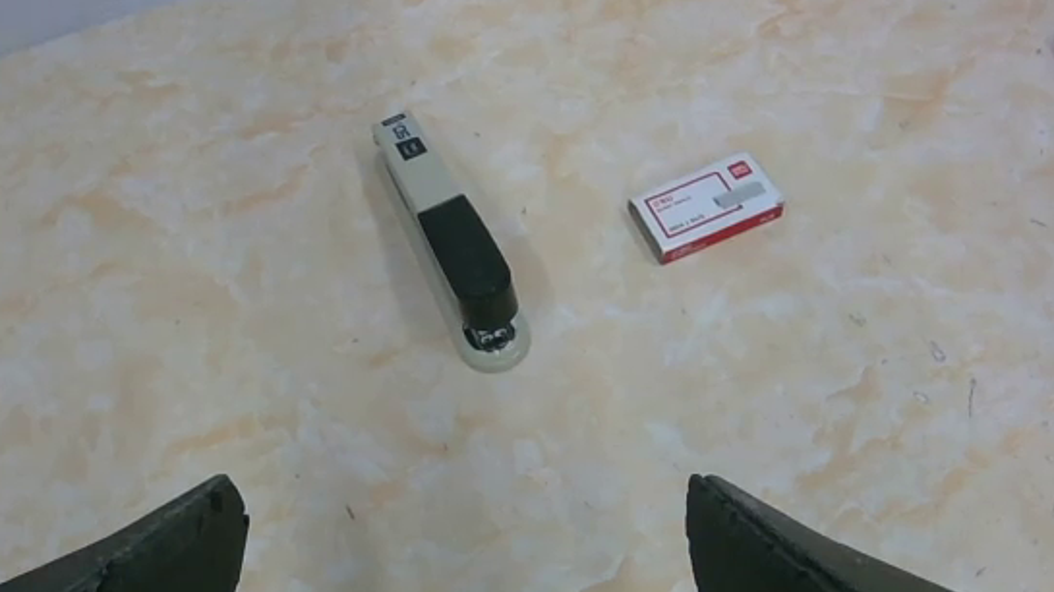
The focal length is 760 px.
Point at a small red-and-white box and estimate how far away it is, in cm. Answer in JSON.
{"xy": [689, 213], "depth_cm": 38.6}
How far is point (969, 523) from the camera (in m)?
0.327
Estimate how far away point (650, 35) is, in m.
0.446
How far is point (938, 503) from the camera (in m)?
0.331
